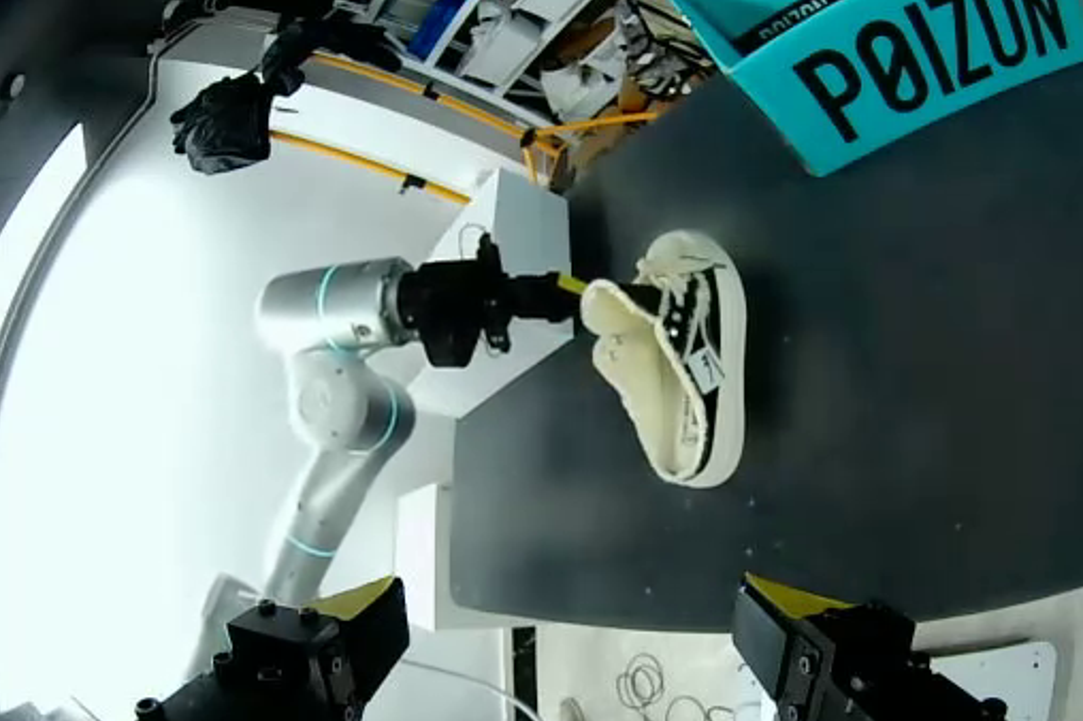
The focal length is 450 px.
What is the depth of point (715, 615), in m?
0.36
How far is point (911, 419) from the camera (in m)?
0.26
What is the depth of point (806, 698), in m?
0.07
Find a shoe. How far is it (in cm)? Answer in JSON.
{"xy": [668, 327], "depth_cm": 35.5}
